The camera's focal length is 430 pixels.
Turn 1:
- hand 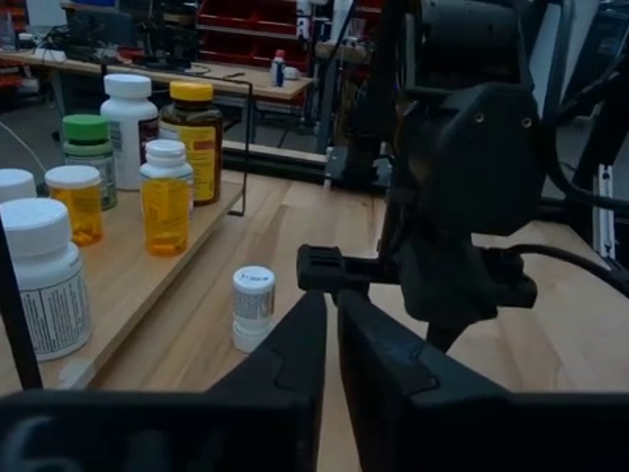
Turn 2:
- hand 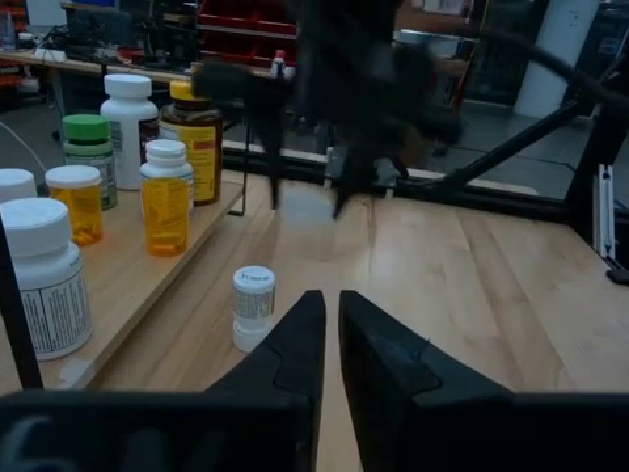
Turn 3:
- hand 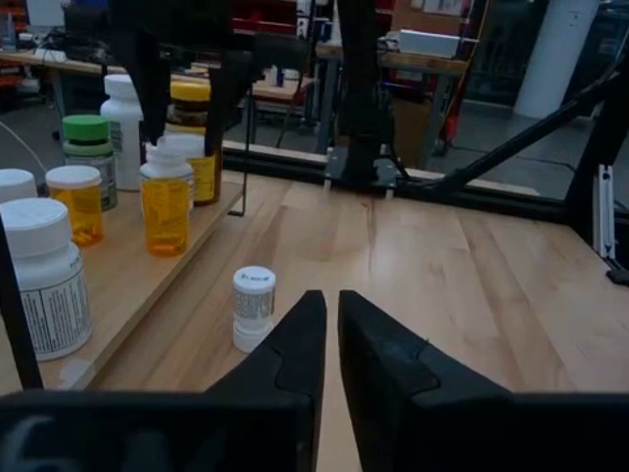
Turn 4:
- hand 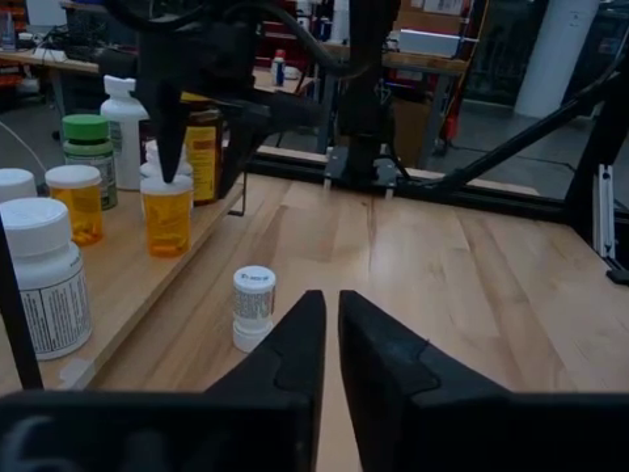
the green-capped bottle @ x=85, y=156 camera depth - 0.428 metres
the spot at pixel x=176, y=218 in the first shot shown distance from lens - 0.388 metres
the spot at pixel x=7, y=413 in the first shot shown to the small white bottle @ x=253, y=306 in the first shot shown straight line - 0.311 metres
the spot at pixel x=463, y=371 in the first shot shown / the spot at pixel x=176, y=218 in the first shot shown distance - 0.358 metres
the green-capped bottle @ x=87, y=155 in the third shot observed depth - 0.429 metres
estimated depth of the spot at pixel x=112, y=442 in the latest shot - 0.033 metres
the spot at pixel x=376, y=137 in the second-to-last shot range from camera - 0.704 metres
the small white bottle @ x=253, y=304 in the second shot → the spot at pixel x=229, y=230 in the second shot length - 0.236 metres
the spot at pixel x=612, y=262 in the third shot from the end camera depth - 0.613 metres
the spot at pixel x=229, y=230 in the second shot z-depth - 0.557 metres
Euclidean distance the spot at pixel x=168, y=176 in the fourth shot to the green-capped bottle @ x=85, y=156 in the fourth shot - 0.127 metres
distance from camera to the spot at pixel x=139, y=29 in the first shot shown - 2.918 metres
